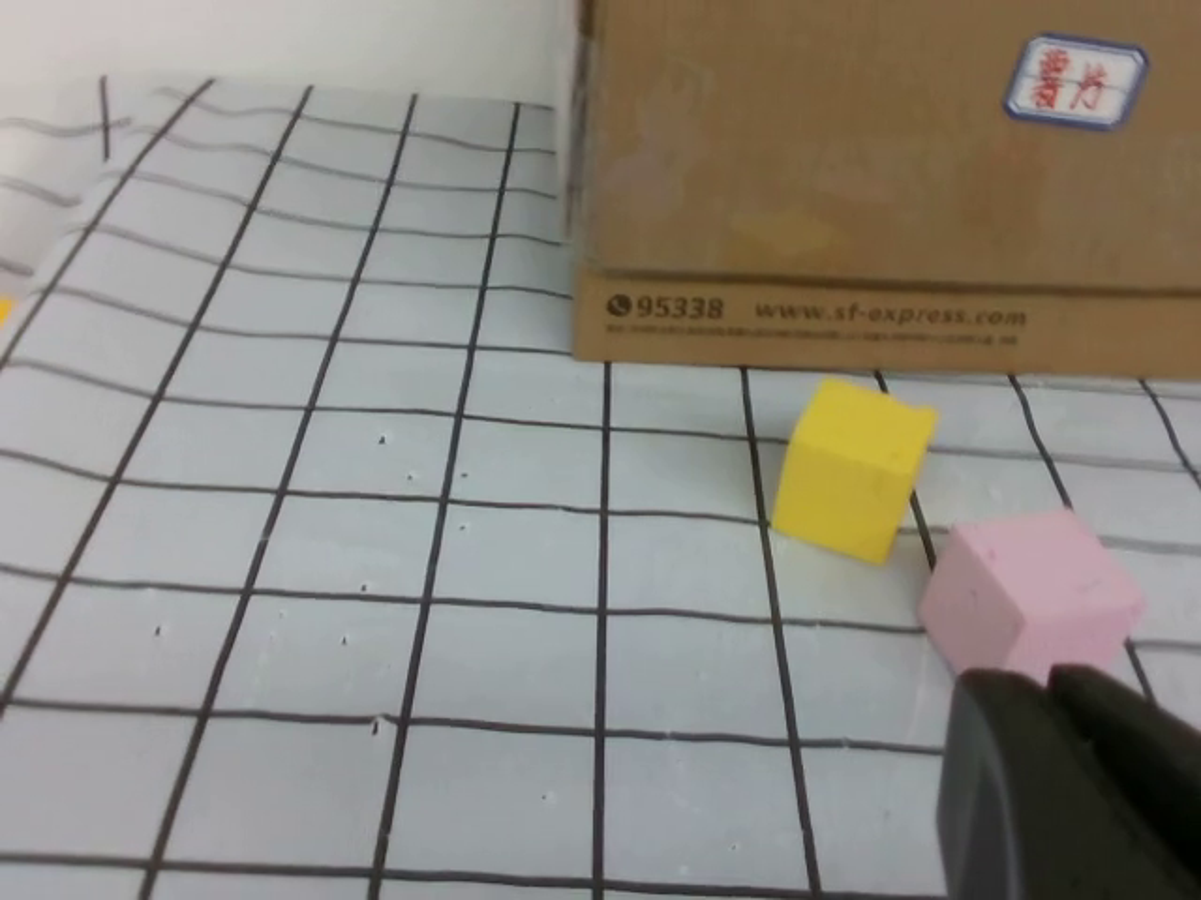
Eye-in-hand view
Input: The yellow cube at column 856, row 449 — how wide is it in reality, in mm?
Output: Roughly 36 millimetres.
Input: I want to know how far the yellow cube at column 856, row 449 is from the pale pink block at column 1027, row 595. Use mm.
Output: Roughly 63 millimetres.
